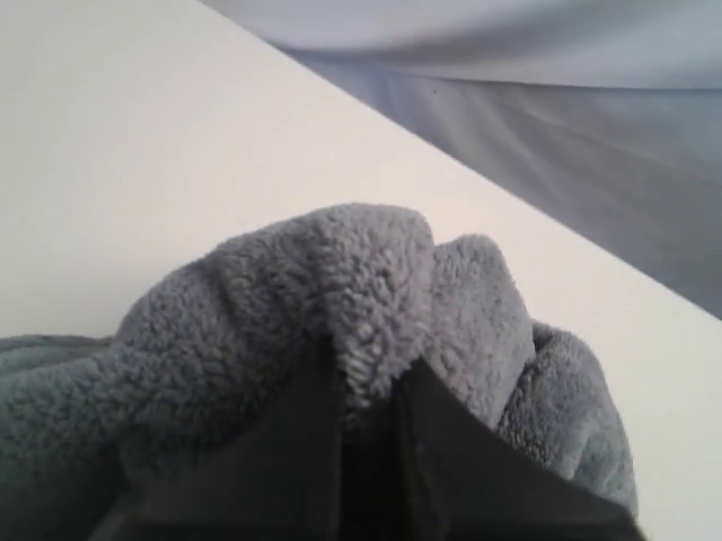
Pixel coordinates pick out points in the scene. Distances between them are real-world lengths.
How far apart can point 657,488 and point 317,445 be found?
10.52 inches

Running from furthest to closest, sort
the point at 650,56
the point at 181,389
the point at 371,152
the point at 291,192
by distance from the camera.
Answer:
the point at 650,56 > the point at 371,152 > the point at 291,192 > the point at 181,389

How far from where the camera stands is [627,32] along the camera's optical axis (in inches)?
31.16

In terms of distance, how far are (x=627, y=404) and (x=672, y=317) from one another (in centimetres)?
9.2

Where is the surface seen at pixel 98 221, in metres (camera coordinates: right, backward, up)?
(-0.162, -0.347, 0.016)

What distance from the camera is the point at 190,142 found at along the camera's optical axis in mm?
427

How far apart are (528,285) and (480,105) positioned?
0.713 m

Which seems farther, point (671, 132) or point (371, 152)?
point (671, 132)

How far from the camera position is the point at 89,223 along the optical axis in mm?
344

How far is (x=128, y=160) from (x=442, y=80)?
759mm

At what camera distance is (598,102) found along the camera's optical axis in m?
0.873

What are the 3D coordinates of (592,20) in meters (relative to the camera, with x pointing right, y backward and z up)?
(0.337, -0.813, 0.329)

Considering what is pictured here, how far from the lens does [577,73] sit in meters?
0.871

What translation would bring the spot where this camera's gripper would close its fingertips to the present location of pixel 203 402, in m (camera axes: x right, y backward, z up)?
(-0.035, 0.000, 0.000)

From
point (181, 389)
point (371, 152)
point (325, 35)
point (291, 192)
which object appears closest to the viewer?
point (181, 389)

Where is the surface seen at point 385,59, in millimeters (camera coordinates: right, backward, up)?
(49, -1092, 370)

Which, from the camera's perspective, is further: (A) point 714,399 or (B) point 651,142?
(B) point 651,142

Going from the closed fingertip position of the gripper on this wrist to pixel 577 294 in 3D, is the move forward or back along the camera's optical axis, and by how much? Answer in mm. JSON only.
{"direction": "forward", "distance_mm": 248}

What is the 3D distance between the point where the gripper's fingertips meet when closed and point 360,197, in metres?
0.298

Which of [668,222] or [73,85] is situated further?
[668,222]

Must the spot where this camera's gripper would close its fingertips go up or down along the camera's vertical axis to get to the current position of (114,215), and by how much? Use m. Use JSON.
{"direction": "up", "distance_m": 0.054}

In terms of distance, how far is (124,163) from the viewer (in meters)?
0.394

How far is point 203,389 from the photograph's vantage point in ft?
0.393

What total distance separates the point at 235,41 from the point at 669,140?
643mm

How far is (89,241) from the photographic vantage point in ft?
1.093

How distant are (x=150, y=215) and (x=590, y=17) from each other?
28.48 inches

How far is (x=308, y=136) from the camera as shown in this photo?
459 millimetres
